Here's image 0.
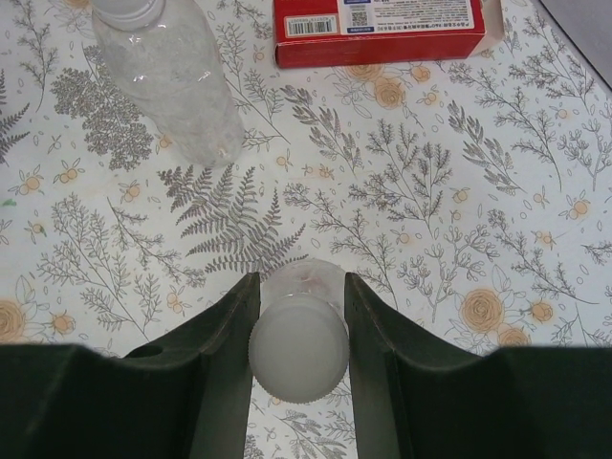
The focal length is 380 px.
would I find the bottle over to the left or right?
left
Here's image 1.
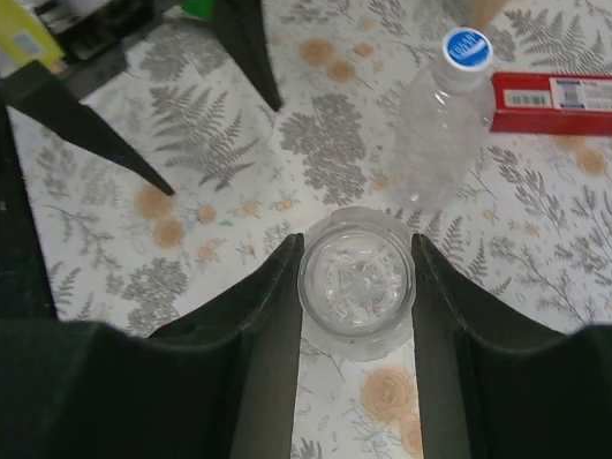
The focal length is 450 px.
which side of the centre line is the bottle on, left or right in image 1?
right
